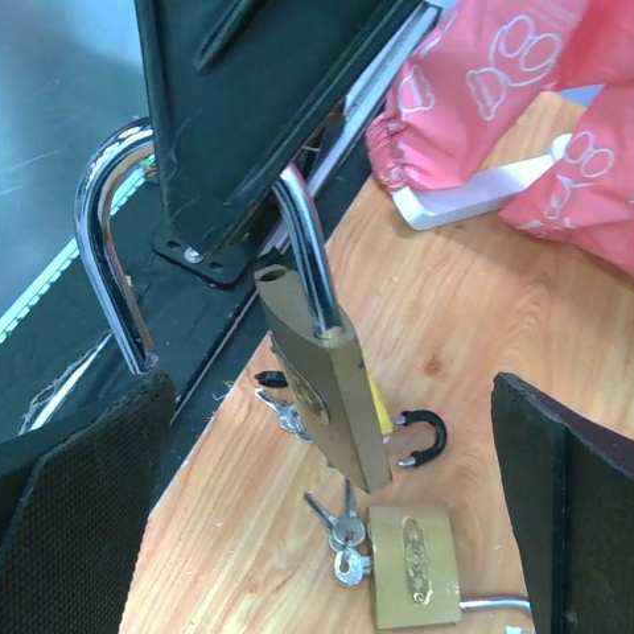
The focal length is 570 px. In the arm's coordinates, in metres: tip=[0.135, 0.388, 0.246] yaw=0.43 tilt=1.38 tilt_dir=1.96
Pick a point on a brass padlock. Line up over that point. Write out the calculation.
Brass padlock: at (416, 588)
Going straight down, the gripper lands at: (332, 388)
Error right in the image ~ 0.090 m
Error up in the image ~ -0.034 m
Image right, in the arm's axes = (cos(yaw), sin(yaw)) = (cos(0.43), sin(0.43)) = (0.909, 0.417)
Image up, in the arm's axes = (-sin(yaw), cos(yaw)) = (-0.417, 0.909)
Move = error right * image right + error up * image up = 0.090 * (0.909, 0.417) + (-0.034) * (-0.417, 0.909) = (0.096, 0.007) m
New position = tip + move = (0.135, 0.388) + (0.096, 0.007) = (0.231, 0.395) m
Distance to move = sqrt(0.096**2 + 0.007**2) = 0.096 m
Lined up before the move (within 0.02 m)? 0.096 >= 0.02, so no
